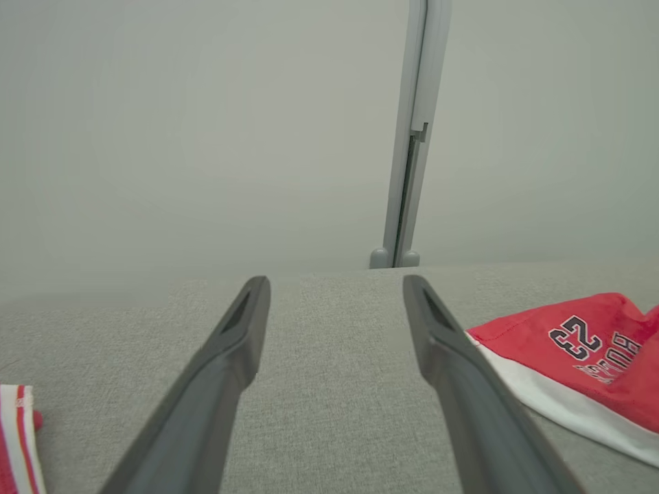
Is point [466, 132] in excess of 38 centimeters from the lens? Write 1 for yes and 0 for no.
1
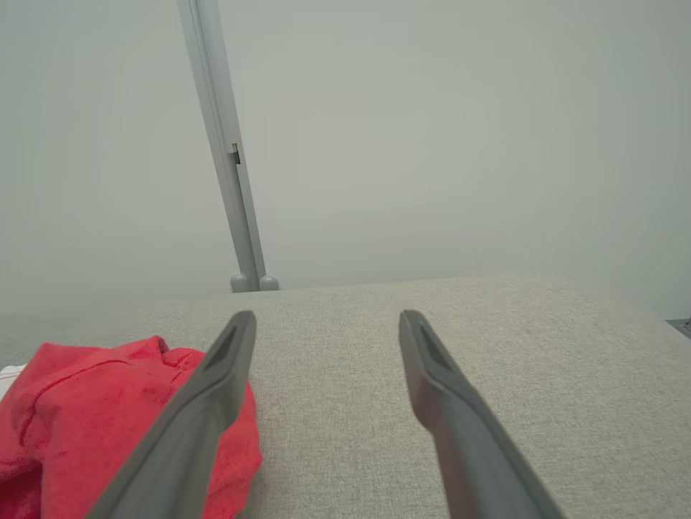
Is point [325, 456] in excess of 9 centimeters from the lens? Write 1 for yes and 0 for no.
1
